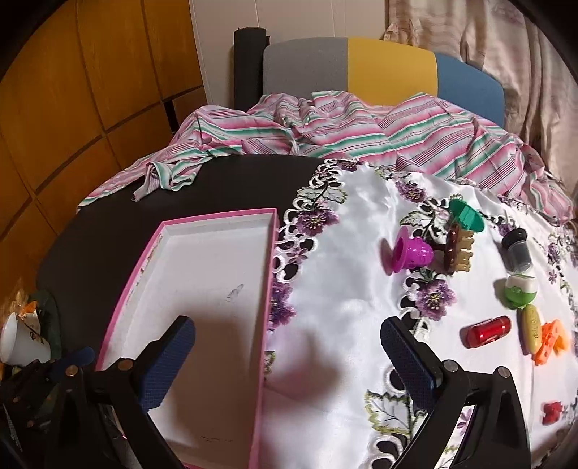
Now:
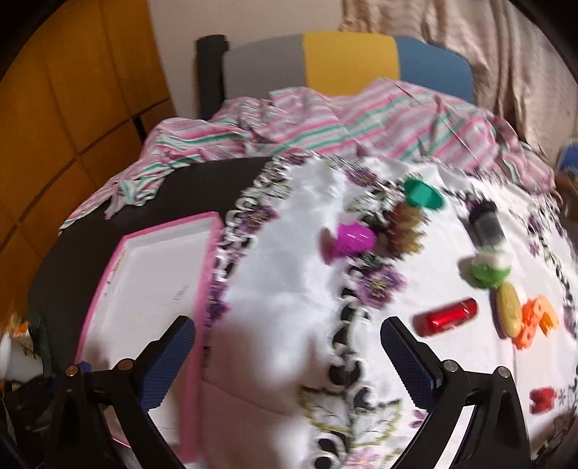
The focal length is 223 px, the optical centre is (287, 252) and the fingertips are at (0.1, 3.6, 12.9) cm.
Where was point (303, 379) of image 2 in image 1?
[368, 384]
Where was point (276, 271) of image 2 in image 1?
[341, 277]
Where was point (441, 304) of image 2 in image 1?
[483, 320]
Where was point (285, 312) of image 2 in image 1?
[353, 319]
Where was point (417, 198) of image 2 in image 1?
[464, 219]
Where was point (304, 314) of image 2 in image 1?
[370, 321]
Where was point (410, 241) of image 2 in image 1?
[460, 260]
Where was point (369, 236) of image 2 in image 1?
[428, 252]
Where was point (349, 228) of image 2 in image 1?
[411, 242]
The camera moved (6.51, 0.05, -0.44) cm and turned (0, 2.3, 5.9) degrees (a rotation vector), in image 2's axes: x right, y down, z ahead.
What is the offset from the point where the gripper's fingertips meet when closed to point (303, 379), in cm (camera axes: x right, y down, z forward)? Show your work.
Match in image 1: (368, 384)
Lens distortion: too large to triangulate
Depth ≈ 17.4 cm
Right of the camera ≈ 1.4 cm
Down from the camera ≈ 11.3 cm
Offset = (right, down, depth) − fingertips = (1.4, 11.3, 17.4) − (0.1, 3.6, 12.9) = (1.3, 7.7, 4.5) cm
Is that point where the fingertips would close? no
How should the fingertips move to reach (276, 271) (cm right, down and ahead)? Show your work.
Match in image 1: (341, 277)
Lens distortion: small
Without the rotation = (341, 277) rotated by (0, -2.3, -5.9) degrees = (334, 272)
Disparity in x = 334 − 276 = 58 px
Pixels from centre = 334 − 287 = 47 px
Depth = (focal length × move right − pixels from centre × move ahead) / disparity = (223 × 6.51 − 47 × (-0.44)) / 58 = (1451.73 − (-20.68)) / 58 = 1472.41 / 58 = 25.4 cm
Right of the camera = (x − centre x) × depth / focal length = (276 − 287) × 25.4 / 223 = -1.3 cm
Down from the camera = (y − centre y) × depth / focal length = (271 − 252) × 25.4 / 223 = 2.2 cm
Offset = (right, down, depth) − fingertips = (-1.3, 2.2, 25.4) − (0.1, 3.6, 12.9) = (-1.4, -1.4, 12.5) cm
Is that point where the fingertips would close? no
